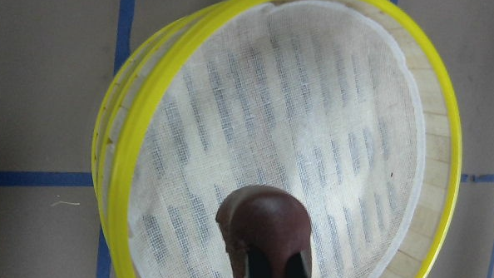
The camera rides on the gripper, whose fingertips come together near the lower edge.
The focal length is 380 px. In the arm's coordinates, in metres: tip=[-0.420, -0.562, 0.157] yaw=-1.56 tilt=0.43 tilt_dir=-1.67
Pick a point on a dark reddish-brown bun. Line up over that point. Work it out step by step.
Dark reddish-brown bun: pixel (262, 229)
Going straight down, the gripper lands at: (209, 208)
Gap right in the image ≈ -0.012 m (measured in the arm's xy plane; from this camera angle, the point appears right of the landing spot)
Gap up in the image ≈ 0.025 m (measured in the arm's xy plane; from this camera angle, the point appears below the landing spot)
Image right, in the arm's axes = (cos(yaw), sin(yaw)) = (cos(-1.56), sin(-1.56)) = (0.011, -1.000)
Image up, in the arm's axes = (-sin(yaw), cos(yaw)) = (1.000, 0.011)
Move = gap right * image right + gap up * image up = -0.012 * (0.011, -1.000) + 0.025 * (1.000, 0.011) = (0.025, 0.012) m
New position = tip + move = (-0.420, -0.562) + (0.025, 0.012) = (-0.395, -0.550) m
Length of the move = sqrt(0.025^2 + 0.012^2) = 0.028 m
Lined up before the move (within 0.02 m)? 0.028 >= 0.02, so no
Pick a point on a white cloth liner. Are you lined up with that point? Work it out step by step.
White cloth liner: pixel (307, 111)
Going straight down, the gripper lands at: (209, 208)
Gap right in the image ≈ 0.070 m
Gap up in the image ≈ 0.054 m
Image right, in the arm's axes = (cos(yaw), sin(yaw)) = (cos(-1.56), sin(-1.56)) = (0.011, -1.000)
Image up, in the arm's axes = (-sin(yaw), cos(yaw)) = (1.000, 0.011)
Move = gap right * image right + gap up * image up = 0.070 * (0.011, -1.000) + 0.054 * (1.000, 0.011) = (0.055, -0.069) m
New position = tip + move = (-0.420, -0.562) + (0.055, -0.069) = (-0.365, -0.631) m
Length of the move = sqrt(0.055^2 + (-0.069)^2) = 0.088 m
Lined up (within 0.02 m)? 0.088 >= 0.02, so no
